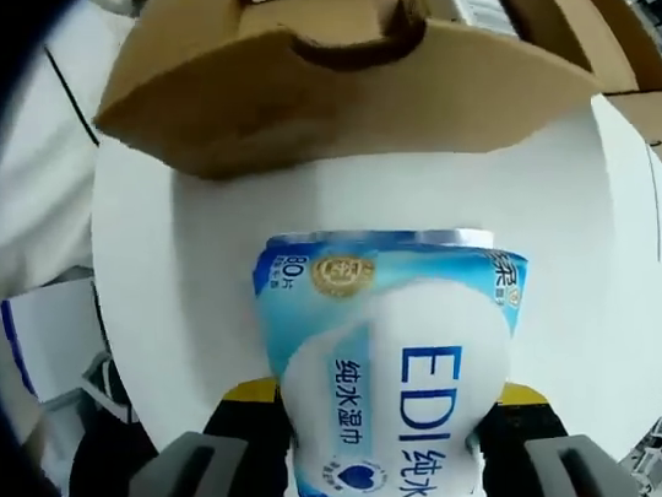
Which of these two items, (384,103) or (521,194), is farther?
(521,194)

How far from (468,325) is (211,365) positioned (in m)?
0.151

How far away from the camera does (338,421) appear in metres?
0.068

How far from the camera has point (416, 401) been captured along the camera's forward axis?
0.064 metres

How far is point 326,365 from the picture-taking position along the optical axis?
0.071 m

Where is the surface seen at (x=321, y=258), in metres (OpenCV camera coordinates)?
(-0.003, 0.003, 0.081)

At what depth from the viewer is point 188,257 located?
140 millimetres

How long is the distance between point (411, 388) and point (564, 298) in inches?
5.94

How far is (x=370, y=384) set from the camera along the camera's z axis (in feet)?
0.220

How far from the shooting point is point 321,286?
0.251 ft

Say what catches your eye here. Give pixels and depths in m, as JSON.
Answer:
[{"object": "wet-wipe pack", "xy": [392, 385], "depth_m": 0.066}, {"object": "box", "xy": [331, 77], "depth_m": 0.056}]

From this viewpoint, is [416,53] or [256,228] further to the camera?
[256,228]

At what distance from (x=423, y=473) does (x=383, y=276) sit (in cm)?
7.4

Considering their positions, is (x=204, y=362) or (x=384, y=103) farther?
(x=204, y=362)

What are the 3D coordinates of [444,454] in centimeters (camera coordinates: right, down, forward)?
(3.5, 7.1, 6.1)

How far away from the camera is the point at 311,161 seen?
0.419 ft

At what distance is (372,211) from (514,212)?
0.087 m

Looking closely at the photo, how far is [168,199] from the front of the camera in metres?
0.140
